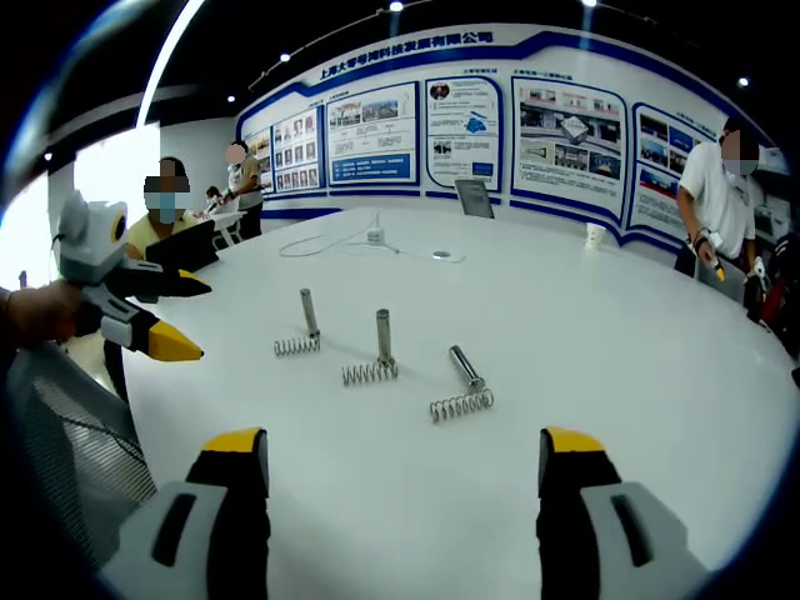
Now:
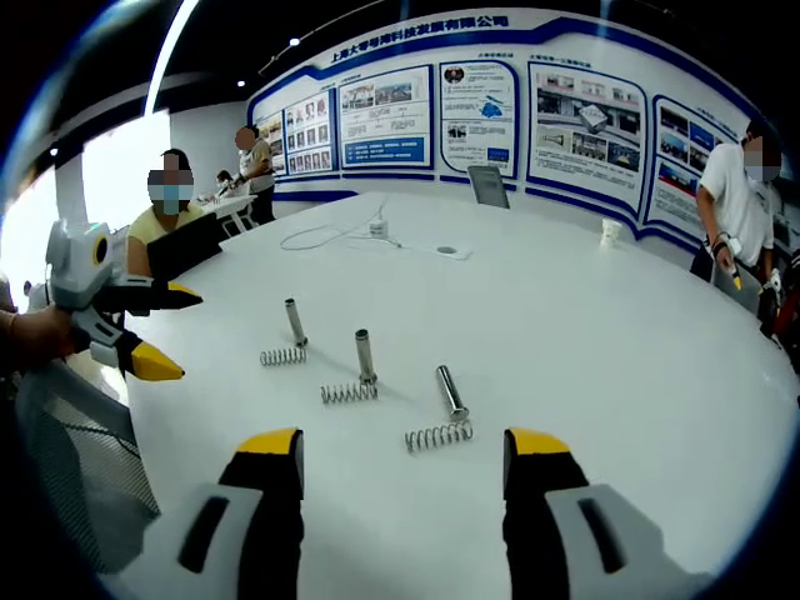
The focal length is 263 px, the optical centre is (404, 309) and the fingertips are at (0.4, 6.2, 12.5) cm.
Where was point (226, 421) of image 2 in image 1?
[240, 408]
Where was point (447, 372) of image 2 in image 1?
[459, 351]
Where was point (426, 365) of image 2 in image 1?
[438, 347]
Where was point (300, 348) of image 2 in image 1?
[313, 338]
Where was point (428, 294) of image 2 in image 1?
[430, 290]
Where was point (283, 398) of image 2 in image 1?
[300, 382]
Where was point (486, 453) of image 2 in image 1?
[507, 421]
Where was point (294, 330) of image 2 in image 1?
[308, 321]
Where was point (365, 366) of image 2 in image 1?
[383, 348]
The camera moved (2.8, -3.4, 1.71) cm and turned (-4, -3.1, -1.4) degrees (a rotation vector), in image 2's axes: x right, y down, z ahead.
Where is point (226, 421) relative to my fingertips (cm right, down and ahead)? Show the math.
In image 1: (240, 408)
Lens distortion: too large to triangulate
Estimated depth ≈ 18.9 cm
Right of the camera ≈ -16.7 cm
Down from the camera ≈ 10.6 cm
From the fingertips = (right, down, depth) - fingertips = (-16.7, 10.6, 18.9) - (0.4, 6.2, 12.5) = (-17.1, 4.4, 6.4) cm
Between the fingers? no
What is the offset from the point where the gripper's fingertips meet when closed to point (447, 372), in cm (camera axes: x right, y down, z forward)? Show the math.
In image 1: (459, 351)
Lens distortion: small
With the camera's turn undone = (459, 351) rotated by (4, 3.1, 1.4) degrees = (473, 334)
Disparity in y = 334 - 372 = -38 px
Pixels from centre = 334 - 309 = 25 px
Depth = (focal length · move down - pixels from centre · move ahead) / disparity = (263 · (-3.4) - 25 · 1.71) / (-38) = (-894.2 - 42.75) / (-38) = -936.95 / (-38) = 24.7 cm
Right of the camera ≈ 4.1 cm
Down from the camera ≈ 6.1 cm
From the fingertips = (right, down, depth) - fingertips = (4.1, 6.1, 24.7) - (0.4, 6.2, 12.5) = (3.7, -0.1, 12.2) cm
Between the fingers? no
